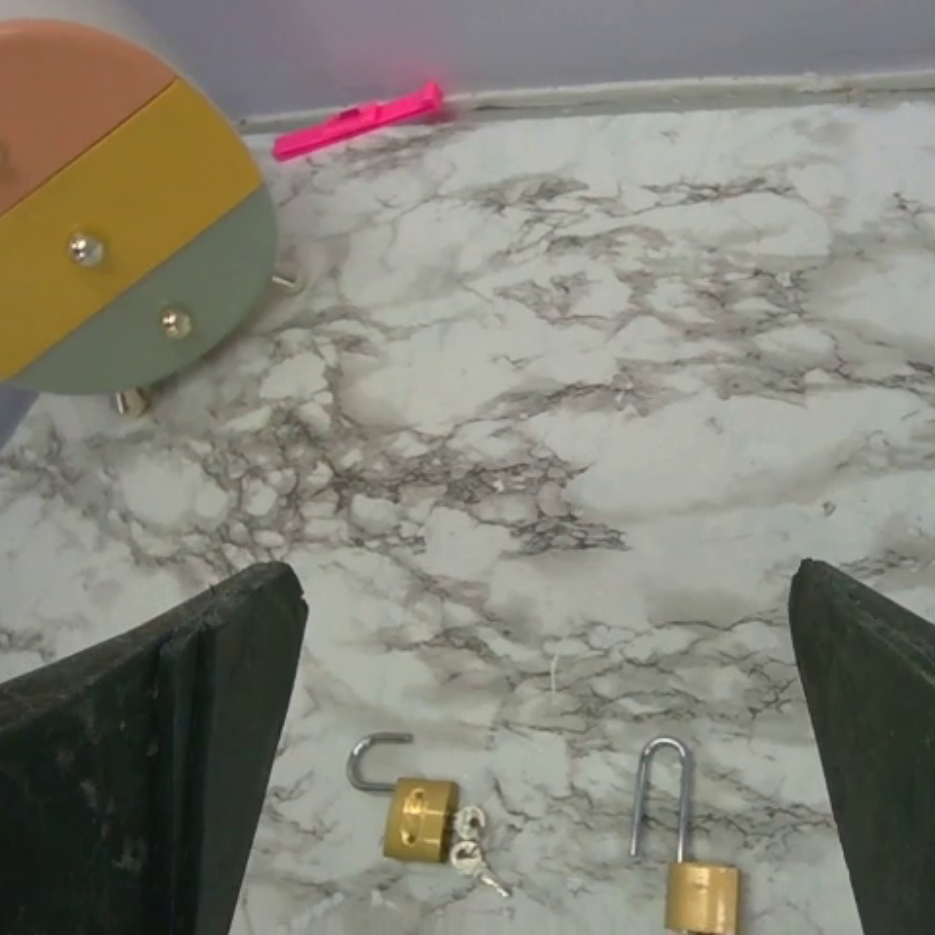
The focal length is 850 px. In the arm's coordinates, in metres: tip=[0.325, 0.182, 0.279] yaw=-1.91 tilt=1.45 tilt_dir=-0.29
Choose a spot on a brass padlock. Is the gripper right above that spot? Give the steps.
Brass padlock: pixel (702, 895)
Going straight down, the gripper lands at: (768, 828)
Gap right in the image: about -0.029 m
Gap up in the image: about -0.026 m
Image right, in the arm's axes = (cos(yaw), sin(yaw)) = (cos(-1.91), sin(-1.91)) = (-0.333, -0.943)
Image up, in the arm's axes = (-sin(yaw), cos(yaw)) = (0.943, -0.333)
Move = gap right * image right + gap up * image up = -0.029 * (-0.333, -0.943) + (-0.026) * (0.943, -0.333) = (-0.015, 0.036) m
New position = tip + move = (0.325, 0.182) + (-0.015, 0.036) = (0.310, 0.218) m
Distance to move = sqrt((-0.015)^2 + 0.036^2) = 0.039 m
Lined up (within 0.02 m)? 0.039 >= 0.02, so no
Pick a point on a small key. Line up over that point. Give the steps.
Small key: pixel (466, 861)
Going straight down, the gripper lands at: (768, 828)
Gap right in the image: about -0.142 m
Gap up in the image: about -0.008 m
Image right, in the arm's axes = (cos(yaw), sin(yaw)) = (cos(-1.91), sin(-1.91)) = (-0.333, -0.943)
Image up, in the arm's axes = (-sin(yaw), cos(yaw)) = (0.943, -0.333)
Move = gap right * image right + gap up * image up = -0.142 * (-0.333, -0.943) + (-0.008) * (0.943, -0.333) = (0.040, 0.137) m
New position = tip + move = (0.325, 0.182) + (0.040, 0.137) = (0.365, 0.319) m
Distance to move = sqrt(0.040^2 + 0.137^2) = 0.143 m
Already lined up (within 0.02 m)? 0.143 >= 0.02, so no
